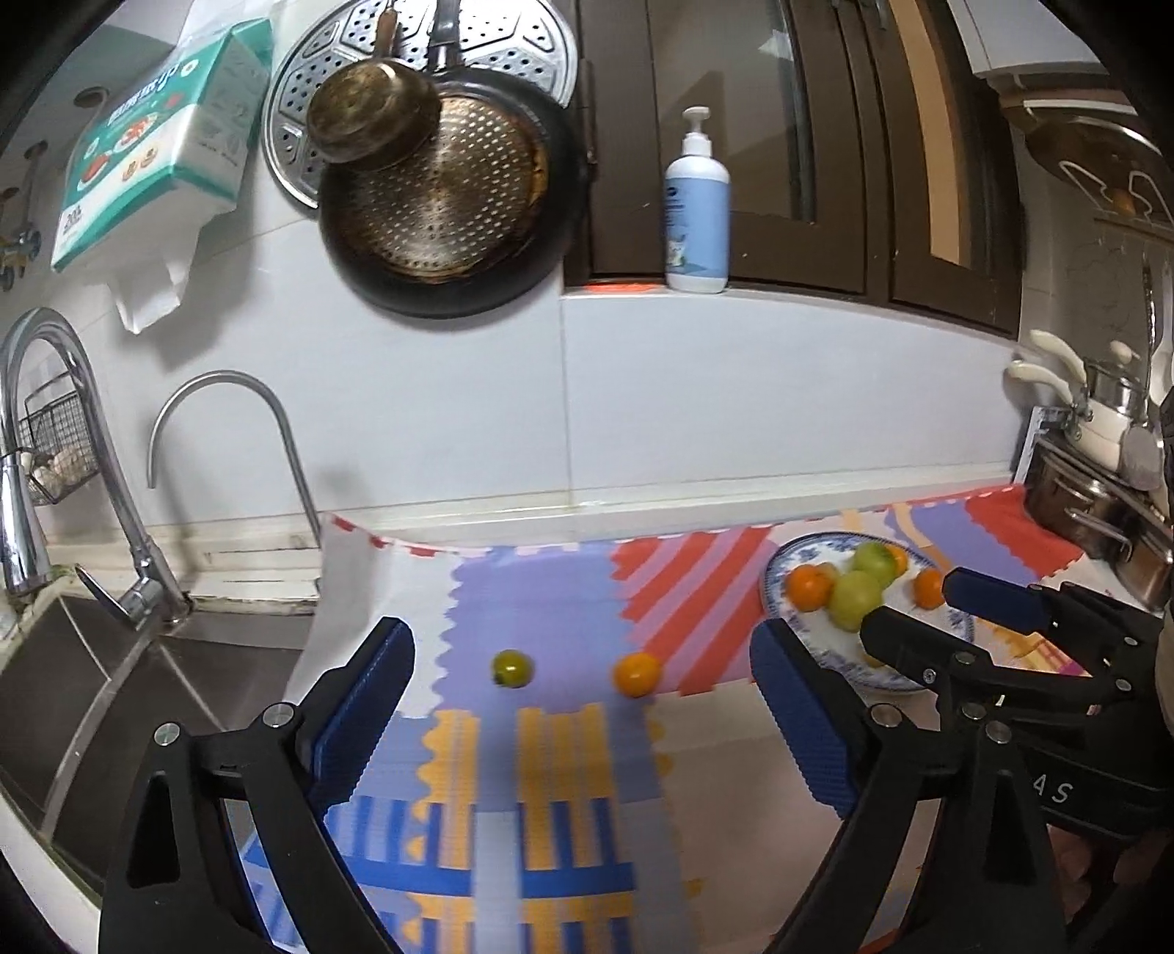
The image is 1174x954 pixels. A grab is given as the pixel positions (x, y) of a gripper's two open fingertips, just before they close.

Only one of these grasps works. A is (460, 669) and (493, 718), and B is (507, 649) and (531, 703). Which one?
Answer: B

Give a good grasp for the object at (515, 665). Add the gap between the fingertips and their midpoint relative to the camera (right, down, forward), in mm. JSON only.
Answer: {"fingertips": [[470, 687], [558, 668]], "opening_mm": 66, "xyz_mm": [-49, 129, 305]}

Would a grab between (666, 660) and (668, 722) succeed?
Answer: No

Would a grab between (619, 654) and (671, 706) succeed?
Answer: Yes

